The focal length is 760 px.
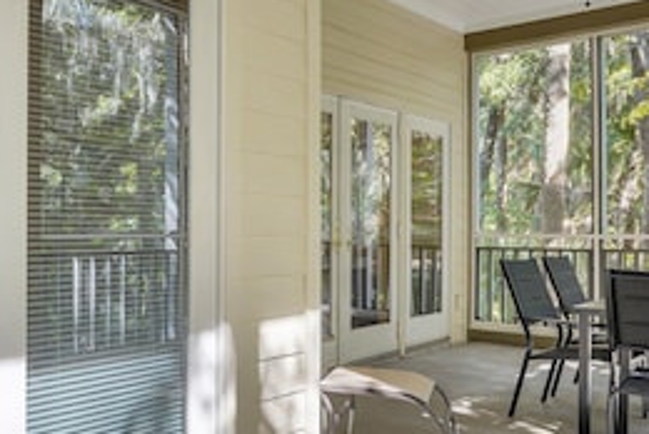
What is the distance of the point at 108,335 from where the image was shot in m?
2.22

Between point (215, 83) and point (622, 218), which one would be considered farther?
point (622, 218)

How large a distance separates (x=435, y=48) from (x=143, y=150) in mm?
5271

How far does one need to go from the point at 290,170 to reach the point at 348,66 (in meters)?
3.25

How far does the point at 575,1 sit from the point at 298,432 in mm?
5318

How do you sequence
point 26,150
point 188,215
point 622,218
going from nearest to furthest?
point 26,150
point 188,215
point 622,218

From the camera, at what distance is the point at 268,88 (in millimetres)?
2835

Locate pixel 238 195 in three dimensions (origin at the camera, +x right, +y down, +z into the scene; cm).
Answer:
(-31, -7, 265)

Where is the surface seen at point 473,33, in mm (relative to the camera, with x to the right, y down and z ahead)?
(1367, -1755, 7616)

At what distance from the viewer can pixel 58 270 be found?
2.06 meters

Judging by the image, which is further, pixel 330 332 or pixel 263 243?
pixel 330 332

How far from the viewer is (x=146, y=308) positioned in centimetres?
234

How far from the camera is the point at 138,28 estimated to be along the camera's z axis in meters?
2.31

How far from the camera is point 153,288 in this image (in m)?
2.37

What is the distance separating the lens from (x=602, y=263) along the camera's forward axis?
23.1ft

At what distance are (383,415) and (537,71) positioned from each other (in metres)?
4.14

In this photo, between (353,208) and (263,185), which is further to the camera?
(353,208)

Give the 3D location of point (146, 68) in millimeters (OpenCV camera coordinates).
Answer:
(-568, -466, 2335)

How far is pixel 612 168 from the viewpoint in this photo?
23.1 feet

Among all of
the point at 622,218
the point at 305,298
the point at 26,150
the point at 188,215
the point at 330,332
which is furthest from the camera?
the point at 622,218

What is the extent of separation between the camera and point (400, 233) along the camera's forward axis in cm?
669

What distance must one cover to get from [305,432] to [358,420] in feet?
4.88

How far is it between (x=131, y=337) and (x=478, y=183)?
18.9ft
